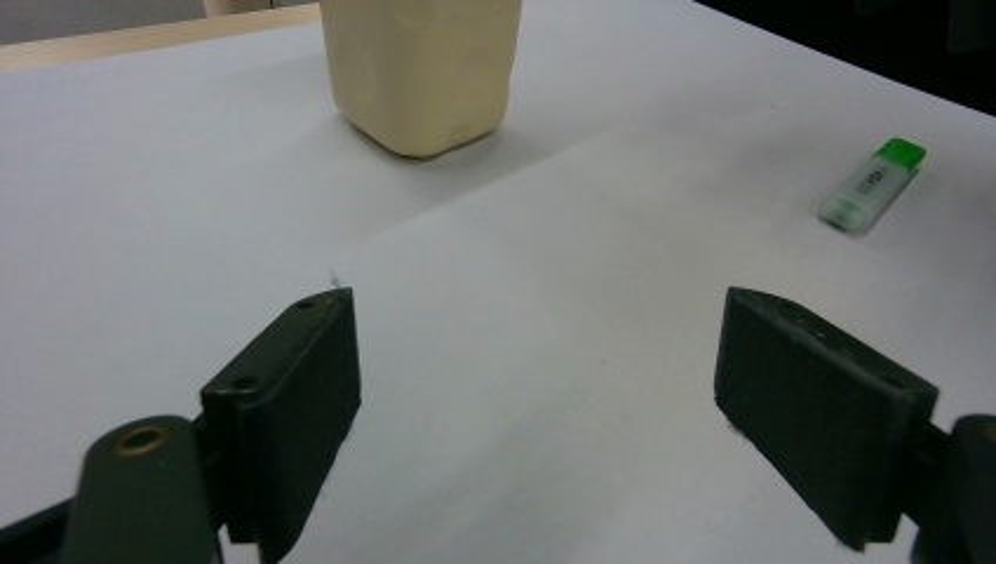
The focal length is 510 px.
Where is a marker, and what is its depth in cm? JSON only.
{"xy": [870, 191], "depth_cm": 28.8}
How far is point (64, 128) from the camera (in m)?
0.271
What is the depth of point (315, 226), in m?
0.239
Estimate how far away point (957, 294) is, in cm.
25.7
